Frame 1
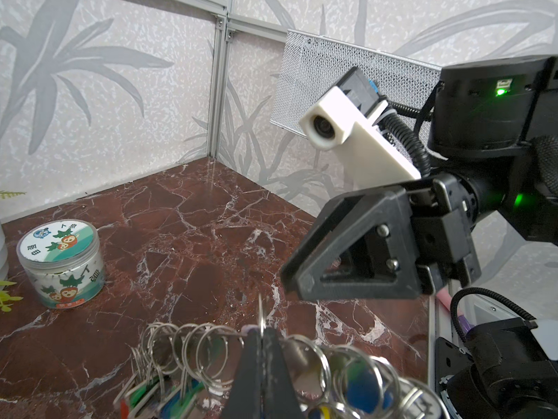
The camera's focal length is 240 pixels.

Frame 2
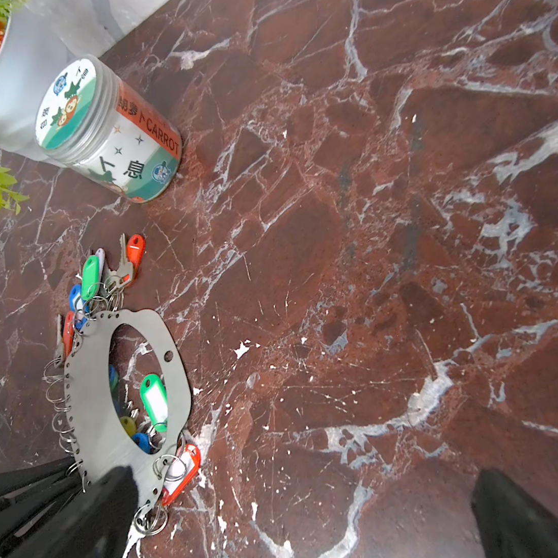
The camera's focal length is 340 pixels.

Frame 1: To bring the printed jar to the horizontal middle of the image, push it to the right.
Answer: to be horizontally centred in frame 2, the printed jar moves right.
